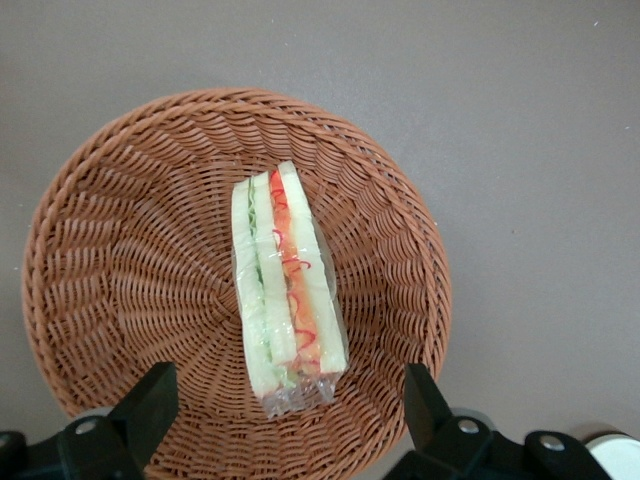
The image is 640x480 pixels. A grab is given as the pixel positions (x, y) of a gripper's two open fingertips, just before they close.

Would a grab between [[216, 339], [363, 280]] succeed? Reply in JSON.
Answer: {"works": true}

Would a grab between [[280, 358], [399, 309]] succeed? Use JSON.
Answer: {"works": false, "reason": "finger_hits_object"}

